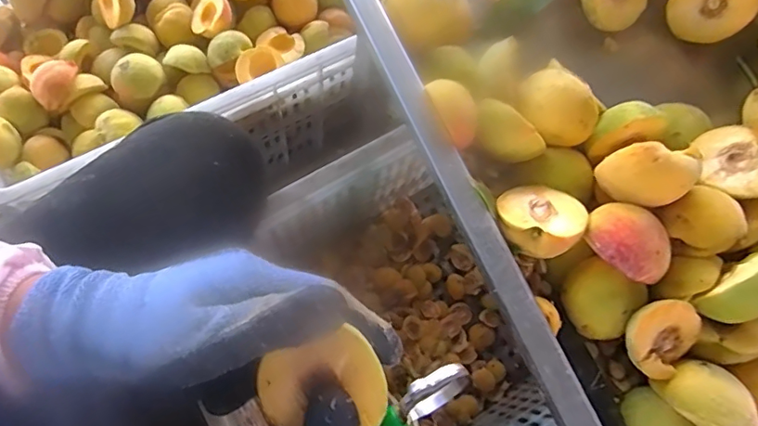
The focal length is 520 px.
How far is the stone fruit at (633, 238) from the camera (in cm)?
34.6
